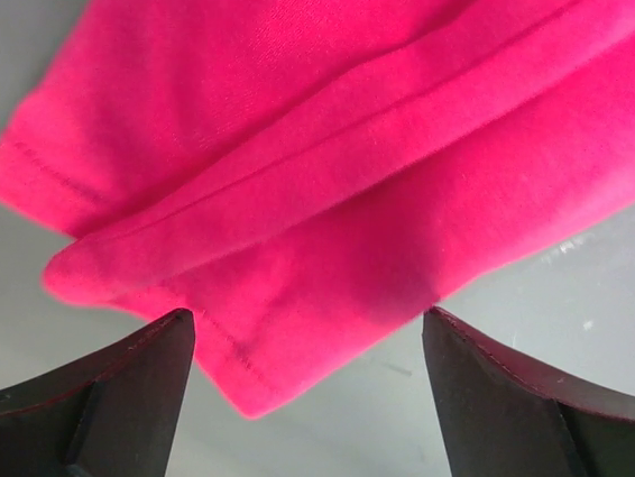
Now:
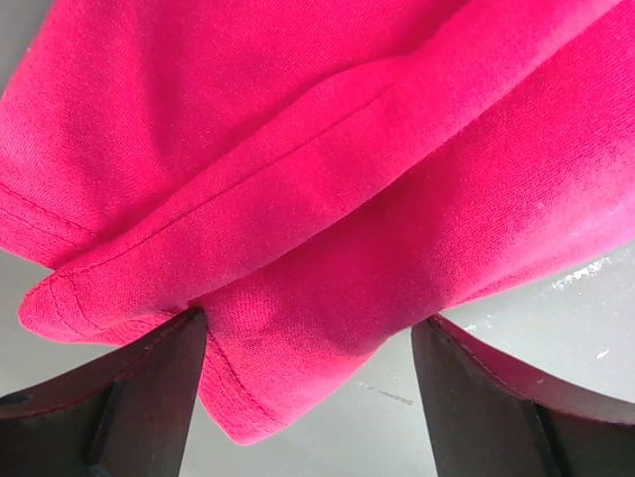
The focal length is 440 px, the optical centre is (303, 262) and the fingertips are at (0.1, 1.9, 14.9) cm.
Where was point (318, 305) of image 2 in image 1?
[327, 278]
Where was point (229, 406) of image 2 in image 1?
[237, 384]
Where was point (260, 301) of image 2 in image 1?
[271, 274]
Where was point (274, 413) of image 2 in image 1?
[280, 390]
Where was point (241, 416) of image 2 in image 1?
[249, 393]
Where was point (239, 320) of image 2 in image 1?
[249, 294]
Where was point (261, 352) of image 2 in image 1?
[271, 326]
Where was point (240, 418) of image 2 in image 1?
[248, 394]
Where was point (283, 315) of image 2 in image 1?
[293, 287]
